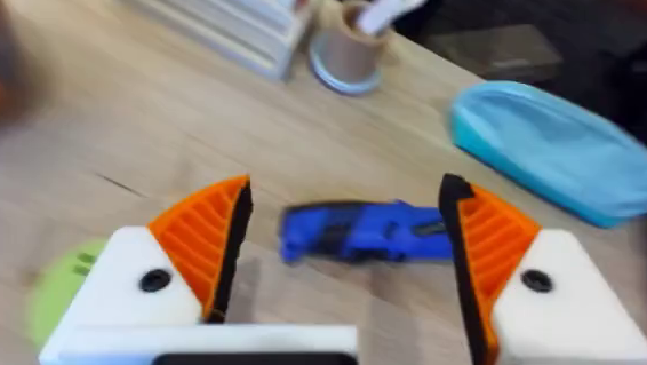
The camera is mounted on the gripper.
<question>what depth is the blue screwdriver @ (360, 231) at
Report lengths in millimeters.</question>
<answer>339mm</answer>
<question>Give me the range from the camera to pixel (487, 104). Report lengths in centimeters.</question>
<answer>42.5cm</answer>
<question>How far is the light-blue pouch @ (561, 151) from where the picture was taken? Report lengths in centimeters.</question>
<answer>42.0cm</answer>
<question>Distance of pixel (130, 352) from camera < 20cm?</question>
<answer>Yes</answer>
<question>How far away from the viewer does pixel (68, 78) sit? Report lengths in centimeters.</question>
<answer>35.8cm</answer>
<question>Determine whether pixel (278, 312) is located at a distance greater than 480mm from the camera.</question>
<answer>No</answer>
